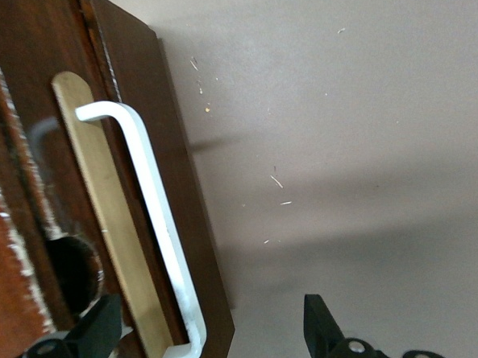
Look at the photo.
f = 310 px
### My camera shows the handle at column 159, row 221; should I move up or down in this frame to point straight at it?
up

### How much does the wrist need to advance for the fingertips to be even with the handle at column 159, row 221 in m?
0.019 meters

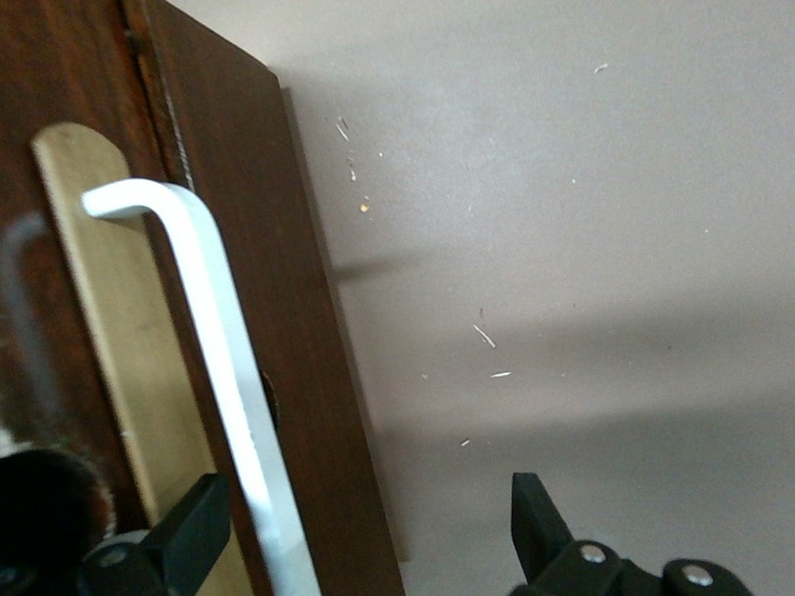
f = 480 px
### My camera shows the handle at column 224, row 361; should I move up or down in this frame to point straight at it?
up

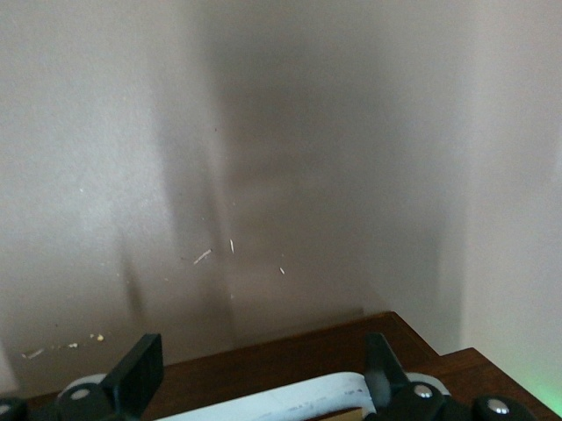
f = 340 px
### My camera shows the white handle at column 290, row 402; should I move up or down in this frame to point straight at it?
down

